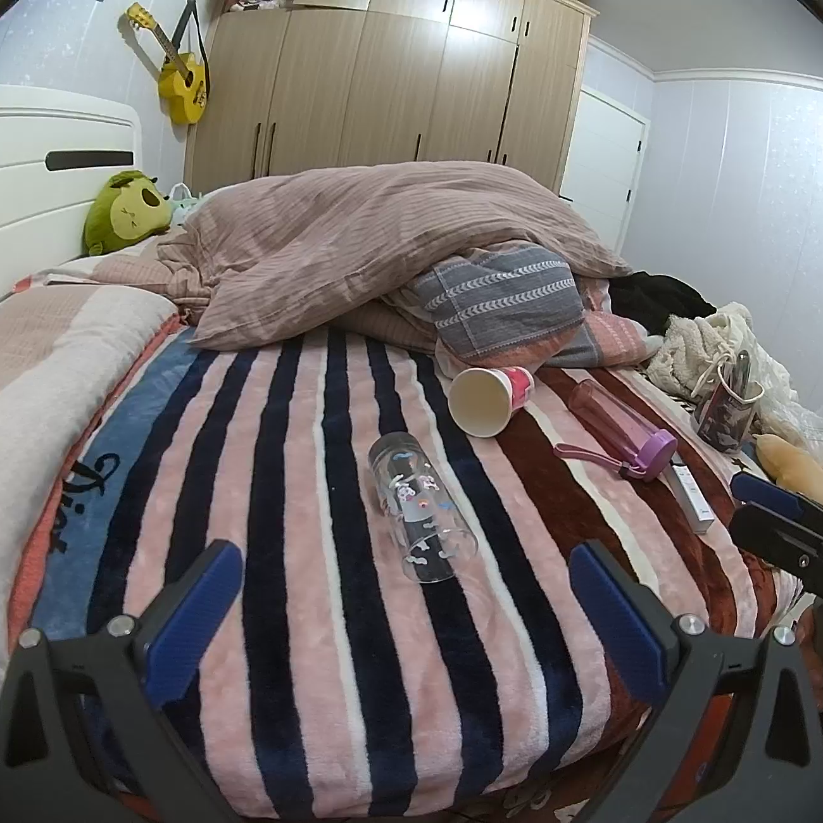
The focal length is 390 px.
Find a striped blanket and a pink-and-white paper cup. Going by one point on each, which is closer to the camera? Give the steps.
Striped blanket: pixel (306, 570), depth ≈ 28.1 cm
Pink-and-white paper cup: pixel (489, 398), depth ≈ 44.3 cm
Compare the depths: 28.1 < 44.3
Closer: striped blanket
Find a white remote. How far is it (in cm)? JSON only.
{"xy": [692, 497], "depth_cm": 39.4}
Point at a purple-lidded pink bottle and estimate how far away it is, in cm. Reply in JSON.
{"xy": [623, 424], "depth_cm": 48.9}
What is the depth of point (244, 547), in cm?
28.4
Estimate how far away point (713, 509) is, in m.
0.404
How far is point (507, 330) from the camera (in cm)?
54.6
